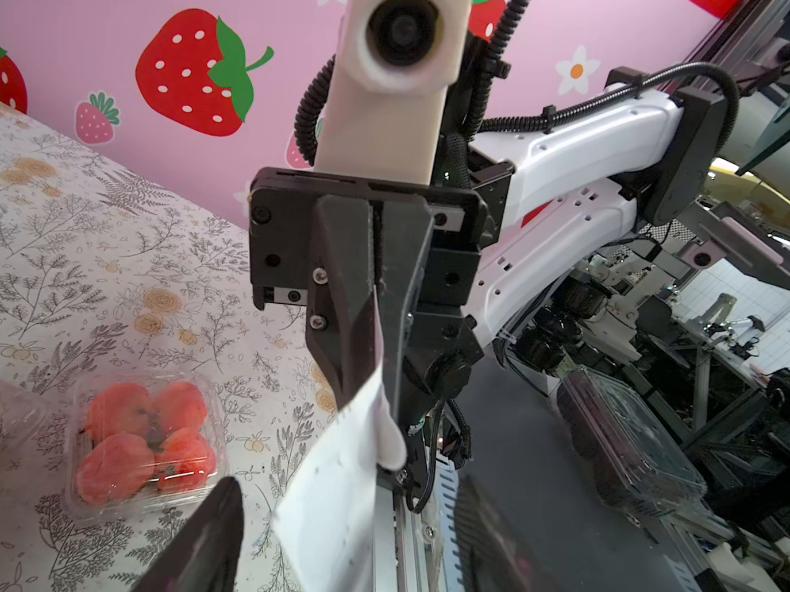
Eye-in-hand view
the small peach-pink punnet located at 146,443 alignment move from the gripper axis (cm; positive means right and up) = (-14.1, -12.8)
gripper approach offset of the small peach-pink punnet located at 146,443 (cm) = 12.2
